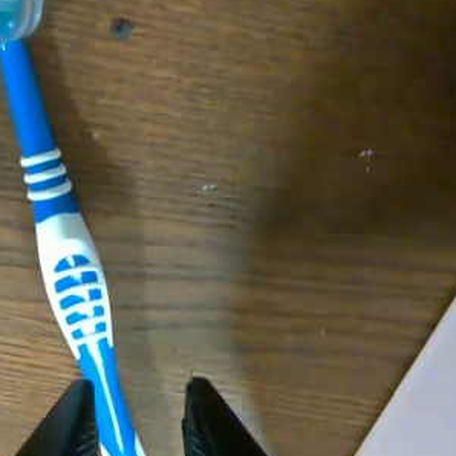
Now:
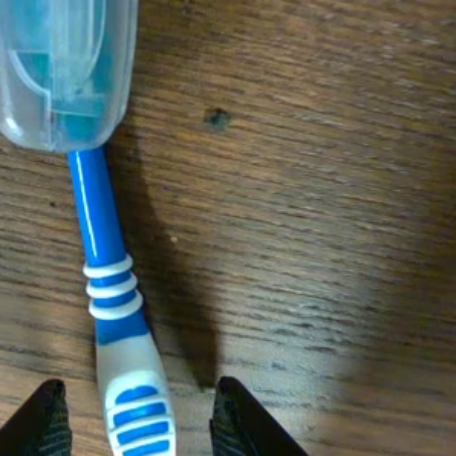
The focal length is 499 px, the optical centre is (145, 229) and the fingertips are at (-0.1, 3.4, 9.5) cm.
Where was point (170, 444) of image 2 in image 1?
[105, 310]
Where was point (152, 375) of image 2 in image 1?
[84, 247]
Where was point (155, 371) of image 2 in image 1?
[86, 244]
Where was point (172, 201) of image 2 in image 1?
[91, 101]
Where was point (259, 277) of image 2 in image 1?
[169, 165]
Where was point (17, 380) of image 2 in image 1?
out of view
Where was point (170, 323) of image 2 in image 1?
[100, 210]
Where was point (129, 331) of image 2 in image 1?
[61, 209]
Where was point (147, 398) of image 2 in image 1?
[81, 267]
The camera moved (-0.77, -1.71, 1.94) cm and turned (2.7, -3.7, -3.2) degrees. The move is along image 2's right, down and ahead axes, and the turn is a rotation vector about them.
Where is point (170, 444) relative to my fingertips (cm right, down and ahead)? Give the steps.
Match in image 1: (105, 310)
Lens distortion: small
Corrected for the turn = (105, 310) rotated by (-2.7, 3.7, 3.2) degrees = (132, 333)
Disparity in y = 333 - 444 = -111 px
Pixels from centre = 333 - 229 = 104 px
Depth = (focal length * move down - pixels from centre * move ahead) / disparity = (499 * (-1.71) - 104 * 1.94) / (-111) = (-853.29 - 201.76) / (-111) = -1055.05 / (-111) = 9.5 cm
Right of the camera = (x - centre x) * depth / focal length = (170 - 145) * 9.5 / 499 = 0.5 cm
Down from the camera = (y - centre y) * depth / focal length = (444 - 229) * 9.5 / 499 = 4.1 cm
Offset = (right, down, depth) - fingertips = (0.5, 4.1, 9.5) - (-0.1, 3.4, 9.5) = (0.6, 0.7, 0.0) cm
Between the fingers? yes
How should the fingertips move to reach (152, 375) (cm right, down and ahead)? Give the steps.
Match in image 1: (84, 247)
Lens distortion: small
Corrected for the turn = (84, 247) rotated by (-2.7, 3.7, 3.2) degrees = (115, 268)
Disparity in y = 268 - 375 = -107 px
Pixels from centre = 268 - 229 = 39 px
Depth = (focal length * move down - pixels from centre * move ahead) / disparity = (499 * (-1.71) - 39 * 1.94) / (-107) = (-853.29 - 75.66) / (-107) = -928.95 / (-107) = 8.7 cm
Right of the camera = (x - centre x) * depth / focal length = (152 - 145) * 8.7 / 499 = 0.1 cm
Down from the camera = (y - centre y) * depth / focal length = (375 - 229) * 8.7 / 499 = 2.5 cm
Offset = (right, down, depth) - fingertips = (0.1, 2.5, 8.7) - (-0.1, 3.4, 9.5) = (0.2, -0.9, -0.8) cm
Between the fingers? maybe
